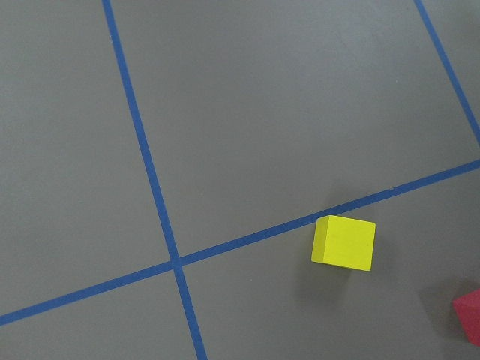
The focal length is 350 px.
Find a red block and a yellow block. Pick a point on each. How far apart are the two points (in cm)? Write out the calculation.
Red block: pixel (466, 305), depth ≈ 36.6 cm
Yellow block: pixel (343, 239), depth ≈ 34.9 cm
Difference in the image plane ≈ 15.3 cm
Depth difference = 36.6 − 34.9 = 1.7 cm
Straight-line distance = √(difference in the image plane² + depth difference²) = √(15.3² + 1.7²) = 15.4 cm
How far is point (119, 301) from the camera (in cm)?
37.6
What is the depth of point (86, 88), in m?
0.42
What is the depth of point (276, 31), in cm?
44.1
